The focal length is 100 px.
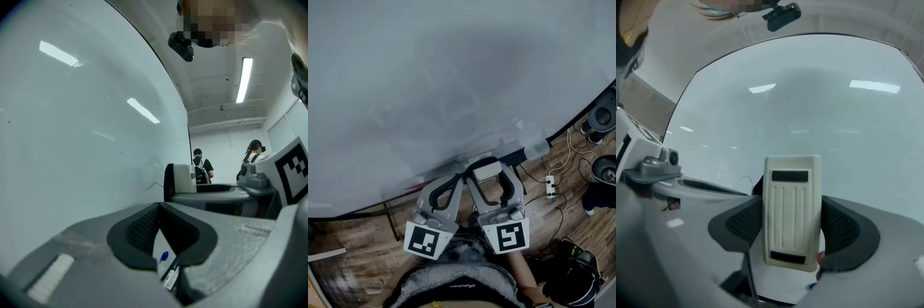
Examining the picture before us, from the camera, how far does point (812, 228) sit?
60 millimetres

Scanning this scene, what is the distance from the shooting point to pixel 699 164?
0.321 metres

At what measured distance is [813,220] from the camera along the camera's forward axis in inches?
2.39

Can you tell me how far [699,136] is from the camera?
33.3 centimetres
